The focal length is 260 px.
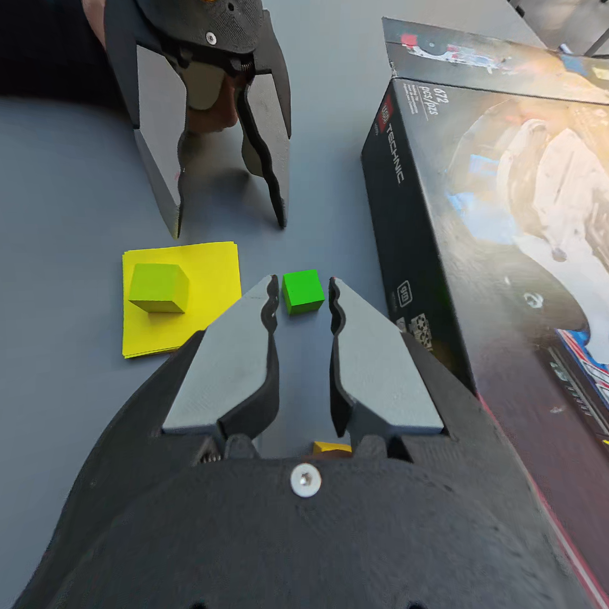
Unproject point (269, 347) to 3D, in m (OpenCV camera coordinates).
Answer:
(-0.012, 0.015, 0.089)

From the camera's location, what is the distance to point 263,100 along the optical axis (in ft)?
0.584

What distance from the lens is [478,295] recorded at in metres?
0.147

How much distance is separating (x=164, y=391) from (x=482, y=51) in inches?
14.11

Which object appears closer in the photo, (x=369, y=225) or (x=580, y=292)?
(x=580, y=292)

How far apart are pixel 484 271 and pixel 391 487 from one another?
0.493ft

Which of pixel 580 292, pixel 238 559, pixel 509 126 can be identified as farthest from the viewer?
pixel 509 126

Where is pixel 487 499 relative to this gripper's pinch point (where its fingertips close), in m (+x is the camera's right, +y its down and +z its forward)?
(0.037, 0.053, -0.102)

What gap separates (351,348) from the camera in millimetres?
88

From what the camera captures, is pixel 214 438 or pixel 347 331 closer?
pixel 214 438

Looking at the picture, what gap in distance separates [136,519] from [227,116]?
0.815 ft

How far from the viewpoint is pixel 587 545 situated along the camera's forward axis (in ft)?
0.363

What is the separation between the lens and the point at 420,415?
0.218 feet

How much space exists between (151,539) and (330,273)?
7.60 inches

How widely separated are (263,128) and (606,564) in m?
0.294

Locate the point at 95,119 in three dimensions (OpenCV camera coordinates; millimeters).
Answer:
(-188, -166, 230)

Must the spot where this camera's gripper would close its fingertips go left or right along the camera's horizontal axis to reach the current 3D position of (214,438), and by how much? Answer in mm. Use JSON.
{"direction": "left", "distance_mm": 22}

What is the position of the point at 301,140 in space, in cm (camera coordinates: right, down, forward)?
(-0.3, -16.9, 26.2)

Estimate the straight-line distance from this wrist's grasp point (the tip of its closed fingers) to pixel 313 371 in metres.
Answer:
0.073

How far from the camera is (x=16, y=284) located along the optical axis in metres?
0.176

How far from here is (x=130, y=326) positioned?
0.171 meters

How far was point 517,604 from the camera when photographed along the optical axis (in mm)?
37

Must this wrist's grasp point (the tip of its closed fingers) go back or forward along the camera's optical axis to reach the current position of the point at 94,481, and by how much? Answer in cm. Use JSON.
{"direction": "back", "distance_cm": 10.0}

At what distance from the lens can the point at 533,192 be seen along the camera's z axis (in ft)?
0.608

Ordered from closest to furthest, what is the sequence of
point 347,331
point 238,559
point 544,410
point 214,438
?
point 238,559
point 214,438
point 347,331
point 544,410

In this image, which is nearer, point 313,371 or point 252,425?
point 252,425

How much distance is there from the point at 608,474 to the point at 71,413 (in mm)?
293
